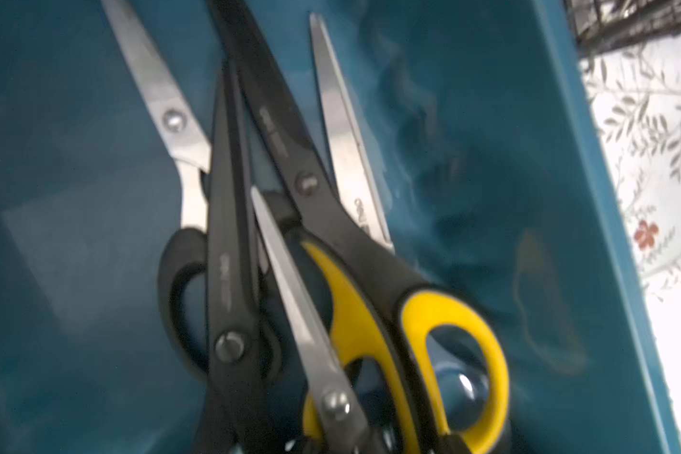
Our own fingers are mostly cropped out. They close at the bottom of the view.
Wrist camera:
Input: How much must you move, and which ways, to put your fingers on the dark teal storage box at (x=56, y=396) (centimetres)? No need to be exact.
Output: Left: 9 centimeters / up: 2 centimeters / forward: 0 centimeters.
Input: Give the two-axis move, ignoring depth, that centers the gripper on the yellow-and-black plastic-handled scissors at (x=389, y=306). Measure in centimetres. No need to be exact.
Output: Right: 0 centimeters / up: 4 centimeters.
